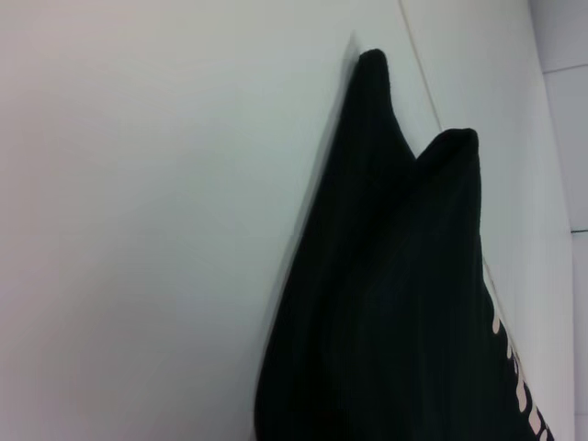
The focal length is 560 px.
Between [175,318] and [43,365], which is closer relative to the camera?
[43,365]

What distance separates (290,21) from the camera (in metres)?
0.203

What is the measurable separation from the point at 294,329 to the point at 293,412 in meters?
0.025

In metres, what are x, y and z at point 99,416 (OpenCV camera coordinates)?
(-0.039, 0.040, 0.116)

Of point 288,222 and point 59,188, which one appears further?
point 288,222

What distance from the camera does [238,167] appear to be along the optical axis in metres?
0.167

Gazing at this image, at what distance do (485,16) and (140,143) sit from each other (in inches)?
19.33

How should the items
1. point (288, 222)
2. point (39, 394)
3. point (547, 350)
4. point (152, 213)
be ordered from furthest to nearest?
point (547, 350), point (288, 222), point (152, 213), point (39, 394)

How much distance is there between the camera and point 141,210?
0.131 m

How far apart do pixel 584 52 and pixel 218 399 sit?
3.017ft

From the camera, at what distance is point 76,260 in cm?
11.4

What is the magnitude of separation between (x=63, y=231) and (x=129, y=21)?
5.4 cm

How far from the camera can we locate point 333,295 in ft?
0.646

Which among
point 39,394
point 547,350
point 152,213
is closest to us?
point 39,394

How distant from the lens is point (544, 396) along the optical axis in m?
0.650

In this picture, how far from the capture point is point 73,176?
11.6 cm

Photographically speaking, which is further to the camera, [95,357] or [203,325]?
[203,325]

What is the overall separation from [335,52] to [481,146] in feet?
0.923

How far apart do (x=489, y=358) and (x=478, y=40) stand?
285mm

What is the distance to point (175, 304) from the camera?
0.453ft

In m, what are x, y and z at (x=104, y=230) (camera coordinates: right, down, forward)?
(-0.039, 0.001, 0.121)

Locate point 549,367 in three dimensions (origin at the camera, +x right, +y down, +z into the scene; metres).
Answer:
(0.332, 0.183, 0.717)

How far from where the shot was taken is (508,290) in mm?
519
